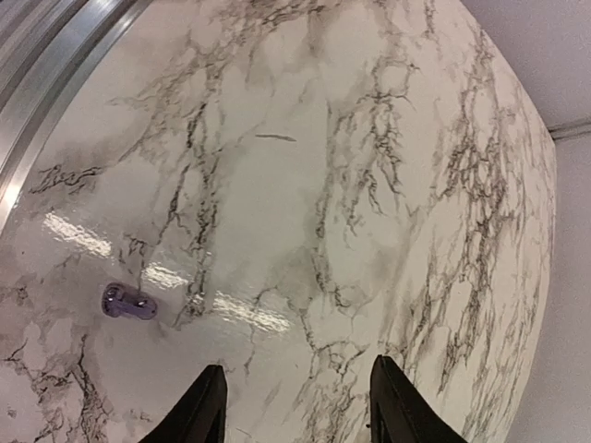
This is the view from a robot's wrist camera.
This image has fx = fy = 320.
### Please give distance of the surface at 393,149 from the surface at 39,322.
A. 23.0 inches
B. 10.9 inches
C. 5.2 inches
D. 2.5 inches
B

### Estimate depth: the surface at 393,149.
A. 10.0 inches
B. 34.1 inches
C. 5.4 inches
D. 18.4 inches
A

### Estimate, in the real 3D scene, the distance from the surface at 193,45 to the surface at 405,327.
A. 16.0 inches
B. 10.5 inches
B

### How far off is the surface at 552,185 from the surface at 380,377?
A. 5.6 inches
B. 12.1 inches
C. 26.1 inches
C

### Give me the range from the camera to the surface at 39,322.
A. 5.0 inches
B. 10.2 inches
A

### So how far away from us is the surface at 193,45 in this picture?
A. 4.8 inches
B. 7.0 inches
B

